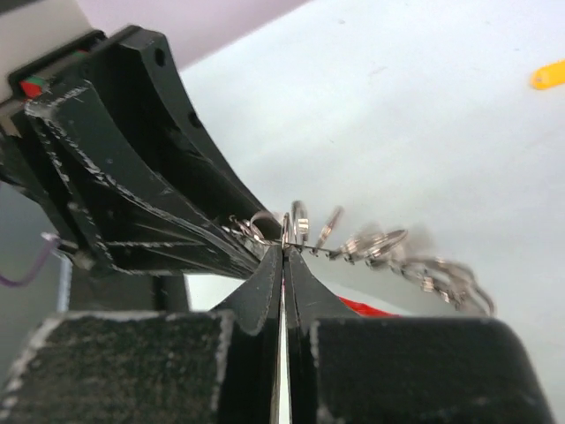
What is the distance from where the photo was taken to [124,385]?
0.101 feet

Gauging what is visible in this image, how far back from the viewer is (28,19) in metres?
0.133

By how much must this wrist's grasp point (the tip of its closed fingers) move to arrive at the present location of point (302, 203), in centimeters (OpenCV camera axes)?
(1.9, -2.9, 23.0)

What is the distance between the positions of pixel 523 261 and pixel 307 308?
0.278m

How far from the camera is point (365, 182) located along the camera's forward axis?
368 mm

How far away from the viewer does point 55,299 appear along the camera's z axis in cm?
42.5

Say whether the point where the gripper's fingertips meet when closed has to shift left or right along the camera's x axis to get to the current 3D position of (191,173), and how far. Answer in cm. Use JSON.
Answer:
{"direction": "left", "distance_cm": 5.0}

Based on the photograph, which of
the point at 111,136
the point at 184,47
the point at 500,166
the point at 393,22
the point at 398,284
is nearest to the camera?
the point at 111,136

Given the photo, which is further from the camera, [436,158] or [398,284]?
[436,158]

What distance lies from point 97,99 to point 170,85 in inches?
1.68

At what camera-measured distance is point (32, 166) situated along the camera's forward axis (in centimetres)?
13.9

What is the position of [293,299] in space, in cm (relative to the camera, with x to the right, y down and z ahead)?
(0.2, 2.2, 8.8)

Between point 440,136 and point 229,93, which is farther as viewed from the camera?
point 229,93

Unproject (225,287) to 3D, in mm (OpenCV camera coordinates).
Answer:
(-63, 76, 360)

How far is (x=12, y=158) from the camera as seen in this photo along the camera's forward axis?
0.141 metres

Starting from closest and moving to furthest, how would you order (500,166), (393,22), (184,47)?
(500,166) → (393,22) → (184,47)

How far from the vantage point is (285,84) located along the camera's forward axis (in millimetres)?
491

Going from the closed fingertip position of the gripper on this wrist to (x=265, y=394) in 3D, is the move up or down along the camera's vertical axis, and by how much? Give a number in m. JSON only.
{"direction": "down", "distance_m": 0.017}

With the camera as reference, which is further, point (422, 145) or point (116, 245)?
point (422, 145)

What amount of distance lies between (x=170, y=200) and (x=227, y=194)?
0.122 ft

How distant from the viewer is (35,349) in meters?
0.033

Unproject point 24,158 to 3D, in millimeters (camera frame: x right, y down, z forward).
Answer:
(-104, -22, 136)

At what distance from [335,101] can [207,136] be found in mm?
299

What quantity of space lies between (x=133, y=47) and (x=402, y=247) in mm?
263

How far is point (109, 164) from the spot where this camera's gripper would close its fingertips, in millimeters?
80

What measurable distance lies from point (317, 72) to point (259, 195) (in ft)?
0.679

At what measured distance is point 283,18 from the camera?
58.0 cm
